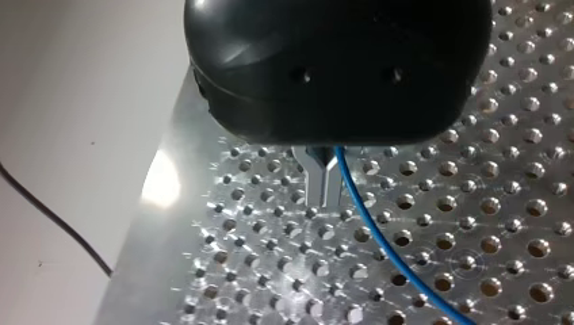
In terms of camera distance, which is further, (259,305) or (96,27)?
(96,27)

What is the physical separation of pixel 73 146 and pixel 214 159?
115.4 centimetres

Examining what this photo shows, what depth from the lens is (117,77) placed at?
4.422 ft

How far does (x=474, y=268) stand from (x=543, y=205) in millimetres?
45

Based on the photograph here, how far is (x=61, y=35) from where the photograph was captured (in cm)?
153.6

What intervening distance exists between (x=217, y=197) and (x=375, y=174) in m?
0.099

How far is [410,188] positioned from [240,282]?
0.106m

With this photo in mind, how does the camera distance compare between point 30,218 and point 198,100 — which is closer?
point 198,100

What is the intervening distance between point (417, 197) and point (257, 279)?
97 mm

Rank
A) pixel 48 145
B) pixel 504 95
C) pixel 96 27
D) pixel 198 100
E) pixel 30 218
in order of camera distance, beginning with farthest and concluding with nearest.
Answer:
1. pixel 96 27
2. pixel 48 145
3. pixel 30 218
4. pixel 198 100
5. pixel 504 95

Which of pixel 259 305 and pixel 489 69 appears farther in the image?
pixel 489 69

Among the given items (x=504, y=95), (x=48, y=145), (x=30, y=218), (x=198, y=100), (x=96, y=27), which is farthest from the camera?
(x=96, y=27)

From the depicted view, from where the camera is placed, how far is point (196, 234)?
24.9 cm

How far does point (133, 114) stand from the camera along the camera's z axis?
1238 mm

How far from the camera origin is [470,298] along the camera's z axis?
188 mm

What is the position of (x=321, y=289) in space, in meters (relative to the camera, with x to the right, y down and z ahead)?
(0.016, 0.060, 0.211)

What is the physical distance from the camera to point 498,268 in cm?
19.1

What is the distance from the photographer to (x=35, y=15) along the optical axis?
1536 millimetres

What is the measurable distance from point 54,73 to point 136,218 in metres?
1.451

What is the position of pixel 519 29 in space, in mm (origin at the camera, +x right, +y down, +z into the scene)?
(135, -84, 244)

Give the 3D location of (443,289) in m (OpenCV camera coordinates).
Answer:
(0.071, 0.055, 0.194)

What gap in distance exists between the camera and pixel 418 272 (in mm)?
200

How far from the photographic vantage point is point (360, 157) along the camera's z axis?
0.238m
